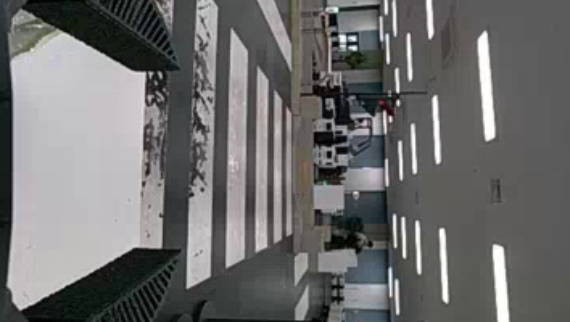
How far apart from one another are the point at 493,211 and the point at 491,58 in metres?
1.73

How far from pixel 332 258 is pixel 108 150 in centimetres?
1065.1

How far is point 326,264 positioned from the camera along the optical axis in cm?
1056.7

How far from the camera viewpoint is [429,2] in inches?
254.00

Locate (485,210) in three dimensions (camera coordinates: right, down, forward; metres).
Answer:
(2.417, 0.593, 4.069)

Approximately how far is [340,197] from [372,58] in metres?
7.32

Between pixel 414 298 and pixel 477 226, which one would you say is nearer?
pixel 477 226

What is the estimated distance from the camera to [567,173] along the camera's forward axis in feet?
8.06

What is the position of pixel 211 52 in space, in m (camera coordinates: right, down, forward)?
(-0.597, -0.893, 2.895)

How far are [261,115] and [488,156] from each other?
276.6cm

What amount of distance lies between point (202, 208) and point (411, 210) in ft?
24.82

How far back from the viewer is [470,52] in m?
4.42

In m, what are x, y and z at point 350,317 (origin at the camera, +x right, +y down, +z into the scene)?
(2.608, 6.258, 13.808)

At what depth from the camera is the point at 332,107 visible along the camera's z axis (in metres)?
9.34

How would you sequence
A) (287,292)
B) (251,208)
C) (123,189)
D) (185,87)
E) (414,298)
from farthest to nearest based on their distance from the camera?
(414,298) > (287,292) > (251,208) > (185,87) > (123,189)

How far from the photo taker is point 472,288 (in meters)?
4.55

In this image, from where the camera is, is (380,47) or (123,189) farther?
(380,47)

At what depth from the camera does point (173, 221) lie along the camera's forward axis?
2.25 m

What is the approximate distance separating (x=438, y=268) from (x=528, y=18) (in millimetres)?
4788

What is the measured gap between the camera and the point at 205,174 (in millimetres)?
2732

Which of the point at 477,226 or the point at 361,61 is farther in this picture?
the point at 361,61

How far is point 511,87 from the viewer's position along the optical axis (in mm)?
3332

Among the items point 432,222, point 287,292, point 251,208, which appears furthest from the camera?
point 432,222
